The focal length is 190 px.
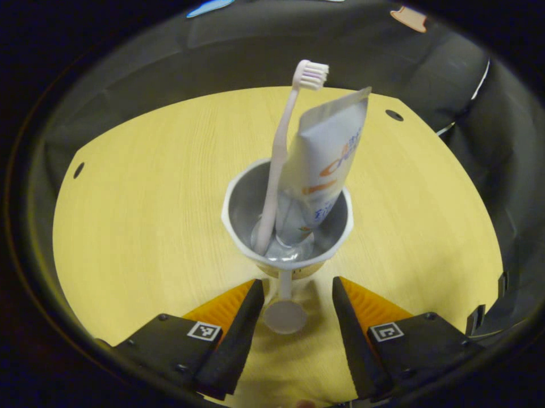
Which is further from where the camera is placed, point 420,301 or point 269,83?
point 269,83

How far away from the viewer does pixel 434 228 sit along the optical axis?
230 mm

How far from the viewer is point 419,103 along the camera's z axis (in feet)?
1.50

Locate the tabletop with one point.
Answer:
(142, 215)

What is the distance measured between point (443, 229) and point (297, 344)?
1.103ft

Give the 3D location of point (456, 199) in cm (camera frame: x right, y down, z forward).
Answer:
(42.4, -1.5, 25.8)

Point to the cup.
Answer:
(243, 205)

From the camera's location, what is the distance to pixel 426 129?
0.37m

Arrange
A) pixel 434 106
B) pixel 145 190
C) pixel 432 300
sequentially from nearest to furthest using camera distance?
pixel 432 300 → pixel 145 190 → pixel 434 106

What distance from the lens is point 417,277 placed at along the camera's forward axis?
19.3 cm

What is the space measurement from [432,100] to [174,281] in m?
1.02

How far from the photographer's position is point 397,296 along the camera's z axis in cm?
18.2

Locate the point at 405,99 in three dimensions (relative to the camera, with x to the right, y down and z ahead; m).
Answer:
(0.516, -0.502, 0.471)

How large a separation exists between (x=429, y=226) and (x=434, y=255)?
0.201 feet

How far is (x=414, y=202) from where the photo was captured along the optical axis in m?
0.26

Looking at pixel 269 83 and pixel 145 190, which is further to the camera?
pixel 269 83

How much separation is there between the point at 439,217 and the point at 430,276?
0.14 metres

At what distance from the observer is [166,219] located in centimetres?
25.8

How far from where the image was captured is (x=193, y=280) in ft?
0.70
